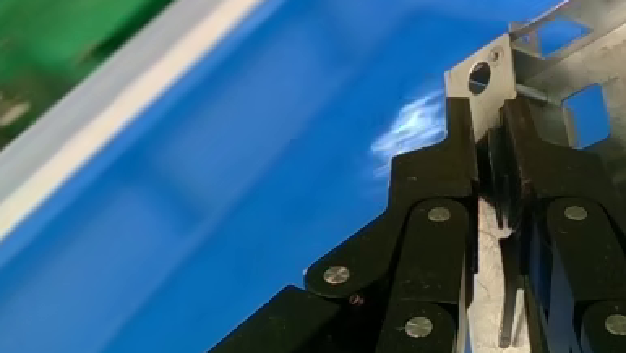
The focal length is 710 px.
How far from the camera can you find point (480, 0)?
13.92 inches

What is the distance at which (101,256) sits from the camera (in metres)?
0.306

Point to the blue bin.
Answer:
(237, 178)

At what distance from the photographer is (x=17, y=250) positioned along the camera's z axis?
28.5 cm

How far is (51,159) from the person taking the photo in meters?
0.400

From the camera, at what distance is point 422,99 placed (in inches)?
13.50

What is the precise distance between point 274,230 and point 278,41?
8.7cm

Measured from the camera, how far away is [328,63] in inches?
14.06

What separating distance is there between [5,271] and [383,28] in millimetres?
207

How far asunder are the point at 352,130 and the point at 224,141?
0.199ft

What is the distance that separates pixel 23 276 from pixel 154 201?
0.055 meters

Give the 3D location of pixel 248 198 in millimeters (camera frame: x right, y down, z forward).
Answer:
(-28, 9, 342)

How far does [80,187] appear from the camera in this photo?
294 mm

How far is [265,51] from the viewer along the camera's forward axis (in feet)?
1.084

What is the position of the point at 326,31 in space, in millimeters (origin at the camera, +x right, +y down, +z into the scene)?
(7, -72, 350)
